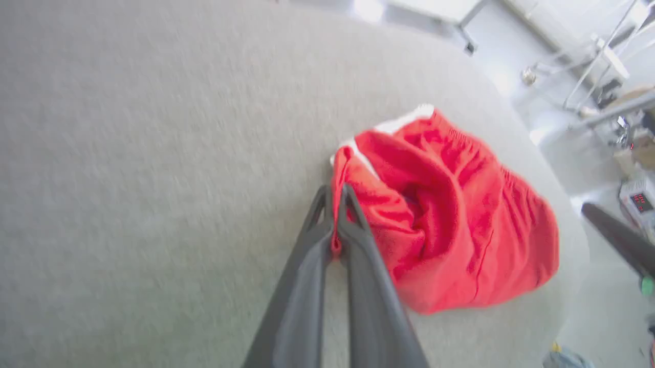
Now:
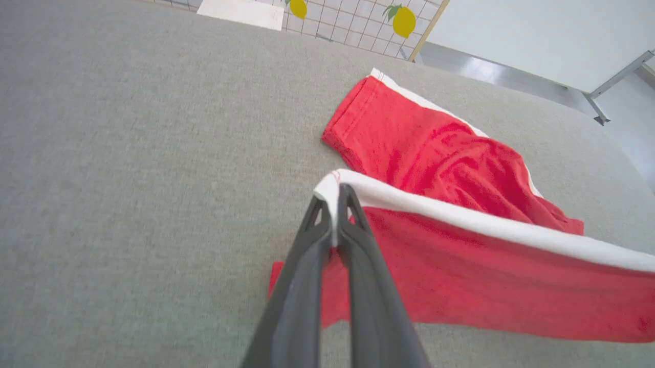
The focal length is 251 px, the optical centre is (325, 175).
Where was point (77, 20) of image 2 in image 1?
out of view
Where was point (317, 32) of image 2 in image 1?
out of view
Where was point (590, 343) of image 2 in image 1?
[485, 324]
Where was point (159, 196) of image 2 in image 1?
out of view
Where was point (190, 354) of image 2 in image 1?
out of view
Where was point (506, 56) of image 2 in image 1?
out of view
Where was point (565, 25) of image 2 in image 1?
out of view
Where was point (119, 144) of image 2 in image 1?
out of view
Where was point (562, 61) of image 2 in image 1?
out of view
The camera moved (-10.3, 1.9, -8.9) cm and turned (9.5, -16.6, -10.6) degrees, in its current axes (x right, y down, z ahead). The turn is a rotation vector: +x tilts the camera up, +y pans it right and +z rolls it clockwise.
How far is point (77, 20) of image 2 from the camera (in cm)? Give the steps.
Match in image 1: out of view, so can't triangulate
Estimated depth ≈ 25.0 cm
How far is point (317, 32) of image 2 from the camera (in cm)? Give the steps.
Match in image 1: out of view, so can't triangulate
Estimated depth ≈ 80.0 cm
